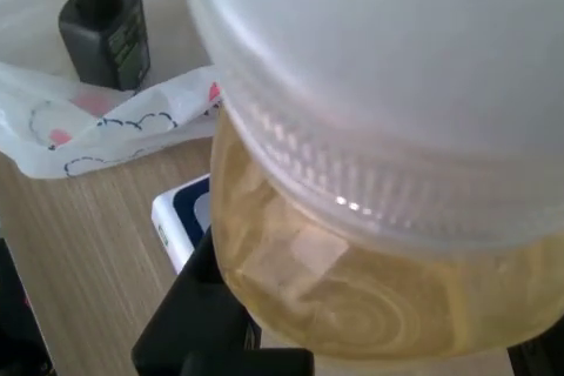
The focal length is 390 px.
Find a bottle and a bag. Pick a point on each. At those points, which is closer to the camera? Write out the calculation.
Bottle: at (100, 20), depth ≈ 29.2 cm
Bag: at (72, 127), depth ≈ 26.1 cm
Comparison: 26.1 < 29.2
Closer: bag
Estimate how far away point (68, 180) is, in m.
0.316
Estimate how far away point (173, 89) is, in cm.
28.9
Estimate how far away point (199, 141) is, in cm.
37.7
